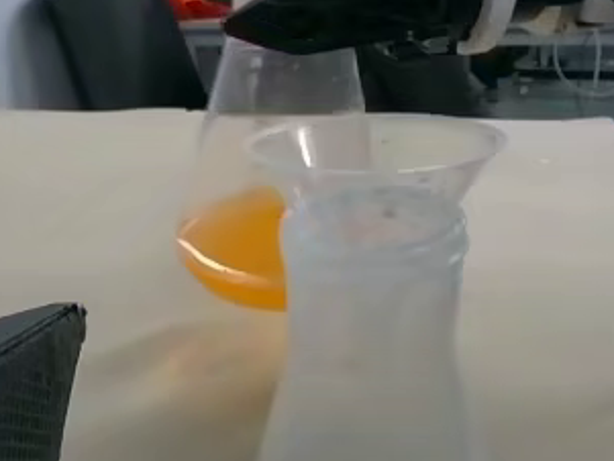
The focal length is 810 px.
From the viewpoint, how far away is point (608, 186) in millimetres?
536

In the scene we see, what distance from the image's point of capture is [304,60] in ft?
1.006

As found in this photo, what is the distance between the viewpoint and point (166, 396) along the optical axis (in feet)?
1.064

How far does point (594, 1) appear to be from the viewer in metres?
0.320

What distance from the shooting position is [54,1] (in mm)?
967

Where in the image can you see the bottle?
[362,447]

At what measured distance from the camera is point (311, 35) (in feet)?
0.956

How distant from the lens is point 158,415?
0.314 metres
